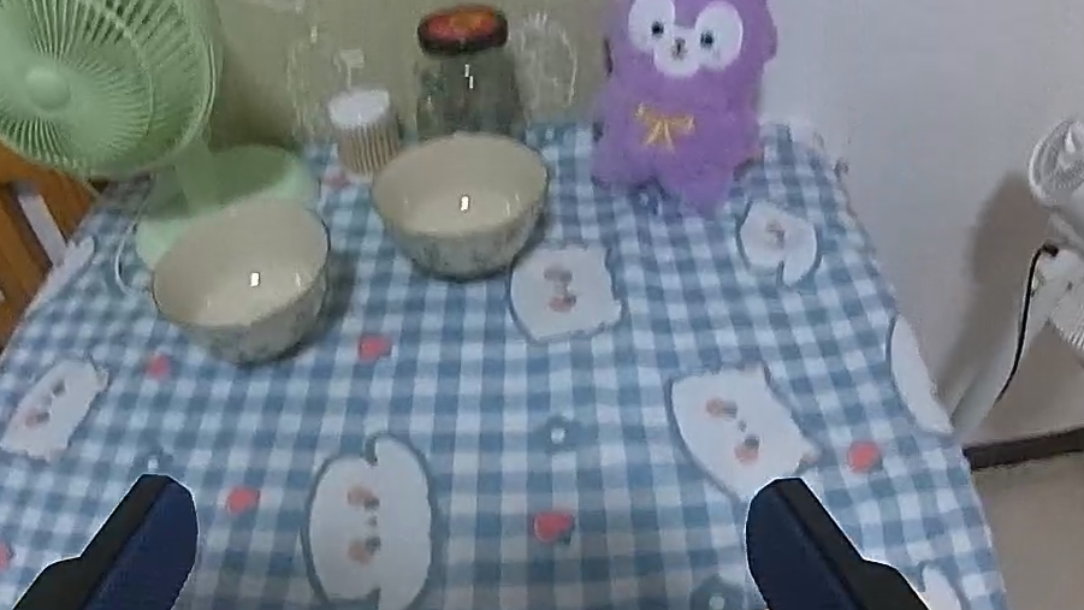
A lid slides in horizontally and hides the purple plush rabbit only after hiding the green fan. From which side of the image does it enter: right or left?

left

To shift a zoomed-in viewing window from the purple plush rabbit over to the jar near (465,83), would the window move left or right?

left

From which side of the photo should a sideways-moving cover start so that the jar stays visible longer than the green fan, left or right?

left

